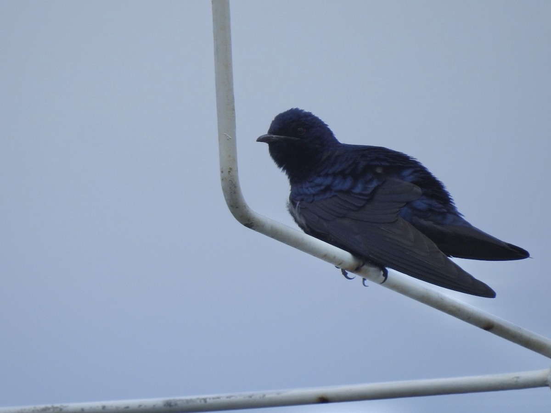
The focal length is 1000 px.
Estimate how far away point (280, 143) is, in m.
0.672
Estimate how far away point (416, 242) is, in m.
0.560
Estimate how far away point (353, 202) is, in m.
0.611
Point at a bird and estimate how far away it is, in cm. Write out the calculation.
Location: (377, 204)
Opposite edges: (261, 136), (494, 293)
Span in the image = √((494 - 261)² + (293 - 136)²) = 281 px
Actual span ≈ 17.0 cm
Distance from the camera = focal length · actual span / span in the image = 1000 · 17.0 / 281 = 60.5 cm
